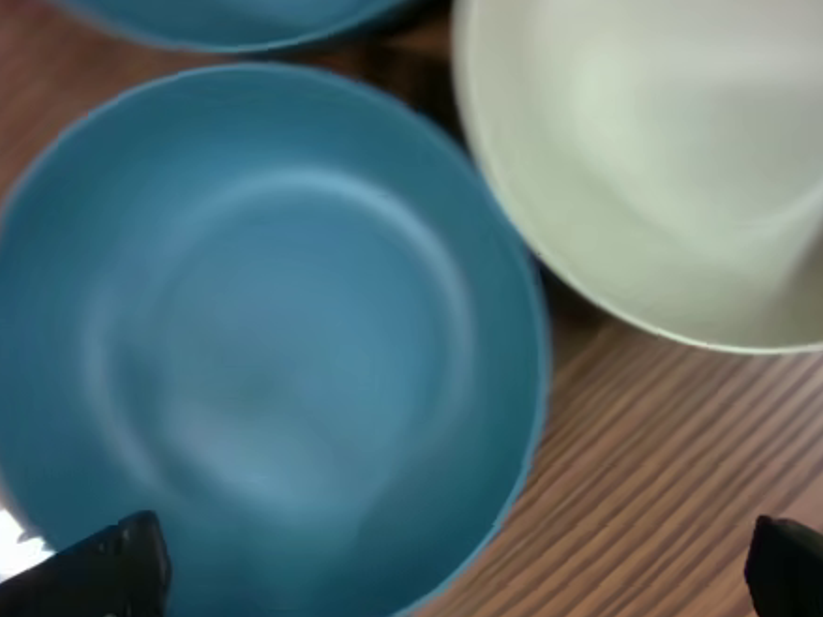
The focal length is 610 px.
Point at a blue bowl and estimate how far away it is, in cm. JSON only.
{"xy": [255, 342], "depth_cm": 25.2}
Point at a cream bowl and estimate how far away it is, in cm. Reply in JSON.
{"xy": [722, 156], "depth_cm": 24.3}
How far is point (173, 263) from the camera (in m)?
0.246
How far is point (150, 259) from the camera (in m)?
0.243
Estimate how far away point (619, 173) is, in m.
0.244
